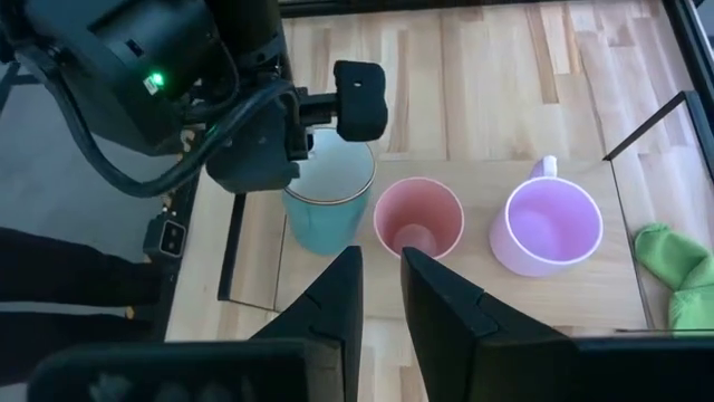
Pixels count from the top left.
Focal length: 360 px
How far forward until the jaws are level with the salmon-pink cup at (418, 228) (millimetres)? -> 291 mm
How far forward until the jaws are level with the lilac-purple handled mug at (553, 228) (millimetres)? -> 268 mm
Give me the side offset to the salmon-pink cup at (418, 228), measured from the fingertips. Report lengths in millimetres. -> 63 mm to the right
Sideways move to line up with the lilac-purple handled mug at (553, 228), please. Report lengths in millimetres. -> 209 mm to the right
